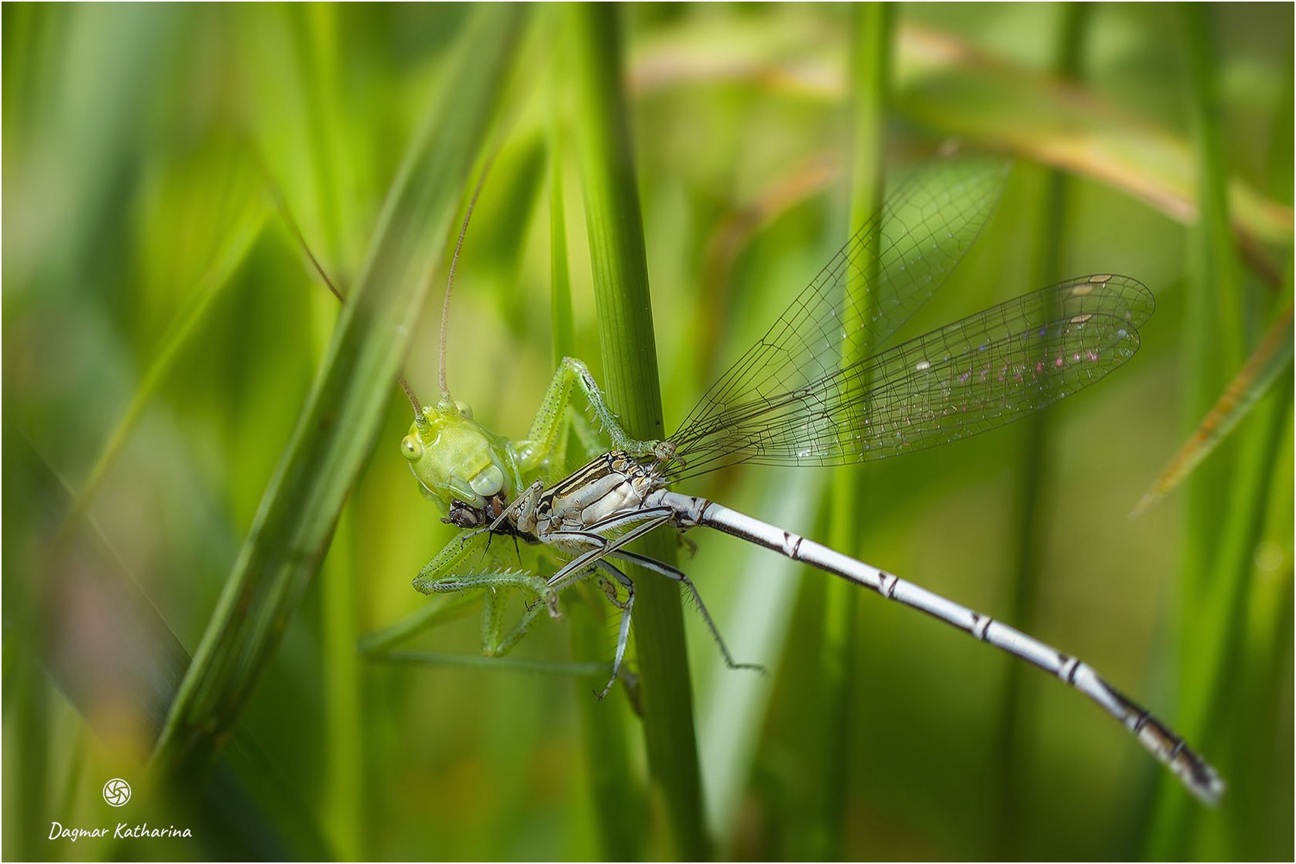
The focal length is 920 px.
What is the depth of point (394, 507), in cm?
4.9
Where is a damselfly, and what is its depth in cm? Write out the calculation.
Position in the image: (804, 426)
Opposite edges: (454, 517), (1134, 349)
Size in the image = sqrt((1134 - 454)^2 + (517 - 349)^2) = 700 px
Real size ≈ 3.1 cm
Distance from the camera = focal length * real size / size in the image = 920 * 3.1 / 700 = 4.1 cm
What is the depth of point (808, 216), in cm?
5.2
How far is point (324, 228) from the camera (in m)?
0.04
